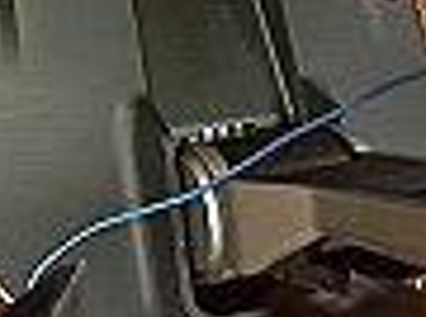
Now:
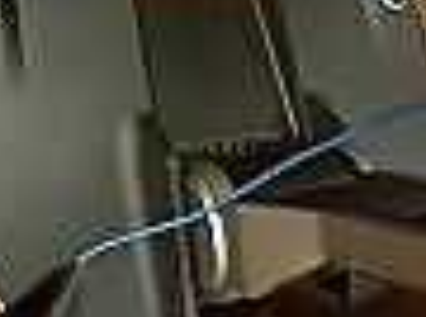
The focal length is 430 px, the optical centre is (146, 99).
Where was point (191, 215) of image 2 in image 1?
[185, 194]
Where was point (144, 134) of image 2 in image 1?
[139, 116]
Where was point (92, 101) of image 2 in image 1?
[82, 84]
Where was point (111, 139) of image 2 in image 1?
[101, 122]
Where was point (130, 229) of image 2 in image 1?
[123, 210]
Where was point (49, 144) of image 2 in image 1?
[39, 126]
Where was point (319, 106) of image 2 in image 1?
[314, 89]
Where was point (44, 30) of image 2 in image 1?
[35, 13]
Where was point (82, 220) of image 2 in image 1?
[72, 202]
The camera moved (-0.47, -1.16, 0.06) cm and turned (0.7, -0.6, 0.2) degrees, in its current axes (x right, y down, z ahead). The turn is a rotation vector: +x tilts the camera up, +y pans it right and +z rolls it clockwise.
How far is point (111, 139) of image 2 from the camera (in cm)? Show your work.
Same point in image 1: (101, 122)
Lens distortion: small
With the camera's turn undone = (101, 122) rotated by (-0.7, 0.6, -0.2) degrees = (106, 127)
Shift in y = 127 − 139 = -12 px
Pixels from centre = 127 − 99 = 28 px
Depth = (focal length × move down − pixels from centre × move ahead) / shift = (430 × (-1.16) − 28 × 0.06) / (-12) = (-498.8 − 1.68) / (-12) = -500.48 / (-12) = 41.7 cm
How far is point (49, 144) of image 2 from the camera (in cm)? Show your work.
Same point in image 1: (39, 126)
Lens distortion: small
With the camera's turn undone = (39, 126) rotated by (-0.7, 0.6, -0.2) degrees = (44, 132)
Shift in y = 132 − 144 = -12 px
Pixels from centre = 132 − 99 = 33 px
Depth = (focal length × move down − pixels from centre × move ahead) / shift = (430 × (-1.16) − 33 × 0.06) / (-12) = (-498.8 − 1.98) / (-12) = -500.78 / (-12) = 41.7 cm
